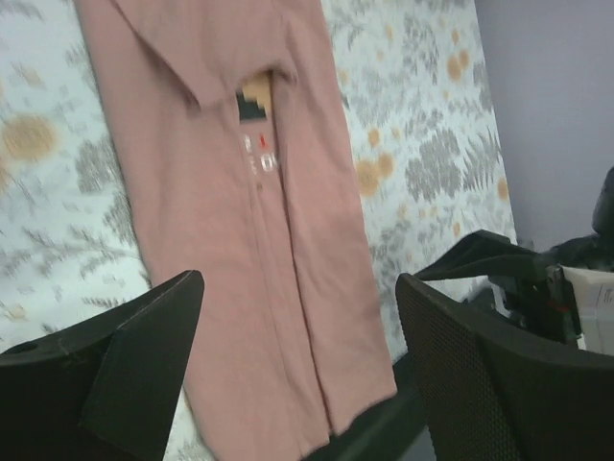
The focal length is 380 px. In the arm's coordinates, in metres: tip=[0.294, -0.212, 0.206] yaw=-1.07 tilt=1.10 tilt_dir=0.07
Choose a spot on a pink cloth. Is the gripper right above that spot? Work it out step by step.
Pink cloth: pixel (291, 359)
Spot straight below the gripper: (147, 267)
Gap right in the picture ≈ 0.144 m
Gap up in the picture ≈ -0.094 m
Picture right, in the arm's axes = (cos(yaw), sin(yaw)) = (cos(-1.07), sin(-1.07)) = (0.480, -0.877)
Picture up, in the arm's axes = (-sin(yaw), cos(yaw)) = (0.877, 0.480)
Move = gap right × picture right + gap up × picture up = 0.144 × (0.480, -0.877) + (-0.094) × (0.877, 0.480) = (-0.013, -0.171) m
Target = tip + move = (0.294, -0.212) + (-0.013, -0.171) = (0.281, -0.383) m
Distance to move = √((-0.013)² + (-0.171)²) = 0.171 m
Lined up (within 0.02 m)? 0.171 ≥ 0.02, so no
